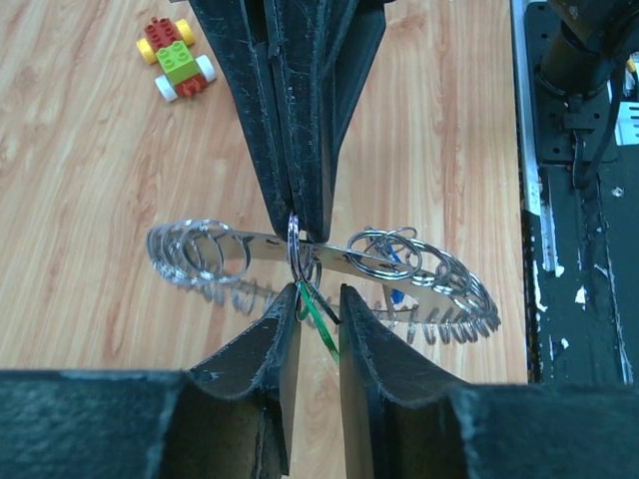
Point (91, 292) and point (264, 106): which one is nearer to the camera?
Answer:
point (264, 106)
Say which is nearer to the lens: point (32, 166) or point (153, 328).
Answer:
point (153, 328)
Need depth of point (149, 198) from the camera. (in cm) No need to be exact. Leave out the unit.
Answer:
44
